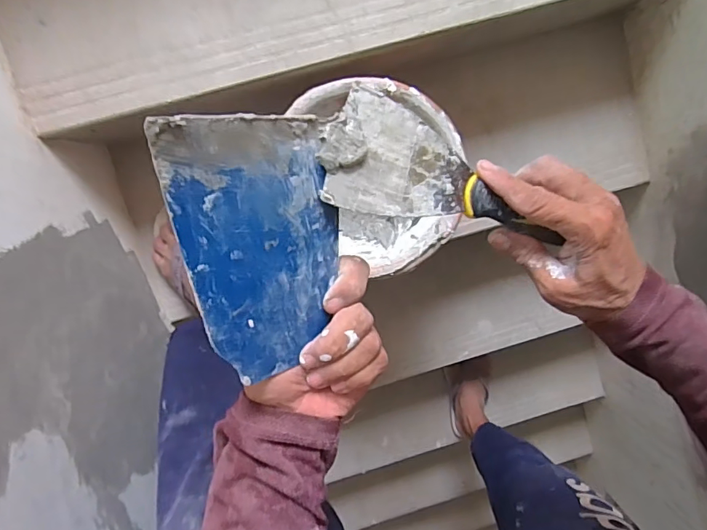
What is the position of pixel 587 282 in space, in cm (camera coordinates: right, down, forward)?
(15.5, 1.2, 31.1)

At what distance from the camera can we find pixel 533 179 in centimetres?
31.8

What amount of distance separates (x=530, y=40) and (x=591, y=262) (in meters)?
0.519

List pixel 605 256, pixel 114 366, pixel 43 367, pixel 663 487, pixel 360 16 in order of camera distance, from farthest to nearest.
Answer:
1. pixel 663 487
2. pixel 114 366
3. pixel 360 16
4. pixel 43 367
5. pixel 605 256

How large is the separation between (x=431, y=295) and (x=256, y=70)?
0.628m

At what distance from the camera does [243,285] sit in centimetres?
26.8

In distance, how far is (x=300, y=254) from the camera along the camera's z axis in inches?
11.40

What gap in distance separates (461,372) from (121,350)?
762 millimetres

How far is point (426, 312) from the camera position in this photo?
1057mm

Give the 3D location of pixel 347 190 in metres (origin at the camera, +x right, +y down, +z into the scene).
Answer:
(-0.003, -0.044, 0.291)

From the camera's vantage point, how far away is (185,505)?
38.4cm

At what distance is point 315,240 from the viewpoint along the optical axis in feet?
0.968

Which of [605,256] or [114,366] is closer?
[605,256]

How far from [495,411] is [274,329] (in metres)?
1.083

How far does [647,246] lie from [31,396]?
908 mm

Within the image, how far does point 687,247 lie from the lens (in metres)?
0.739

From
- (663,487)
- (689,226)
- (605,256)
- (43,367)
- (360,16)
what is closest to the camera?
(605,256)

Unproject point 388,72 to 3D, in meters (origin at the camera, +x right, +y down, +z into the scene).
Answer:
(0.052, -0.277, 0.697)

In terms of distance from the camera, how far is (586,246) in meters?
0.303

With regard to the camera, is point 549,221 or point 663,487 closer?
point 549,221

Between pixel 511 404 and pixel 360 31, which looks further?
pixel 511 404

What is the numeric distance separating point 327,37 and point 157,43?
195 mm

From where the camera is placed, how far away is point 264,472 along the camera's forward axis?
31.7cm
